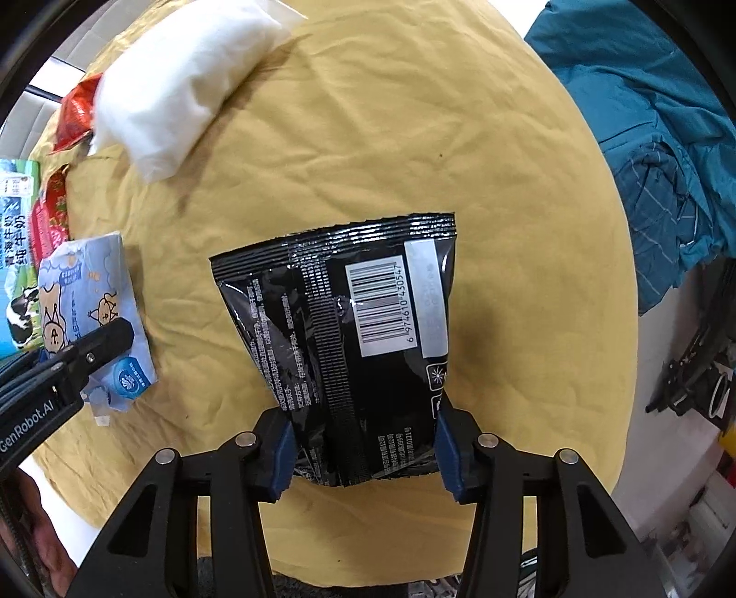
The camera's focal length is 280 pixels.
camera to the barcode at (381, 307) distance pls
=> 7.4 cm
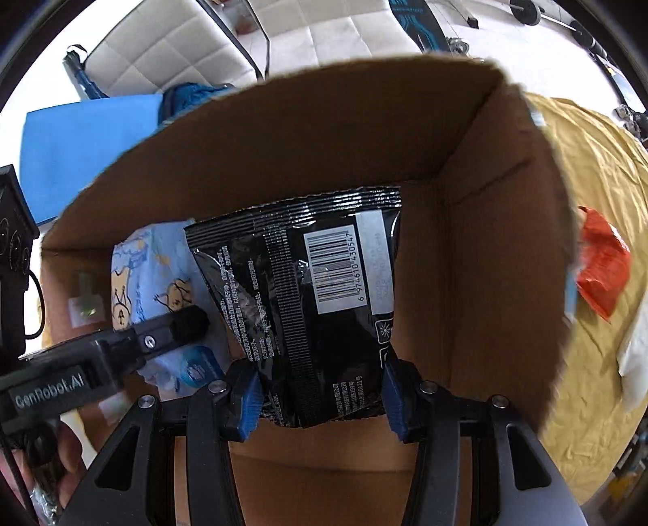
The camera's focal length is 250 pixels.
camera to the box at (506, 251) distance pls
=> 7.1 cm
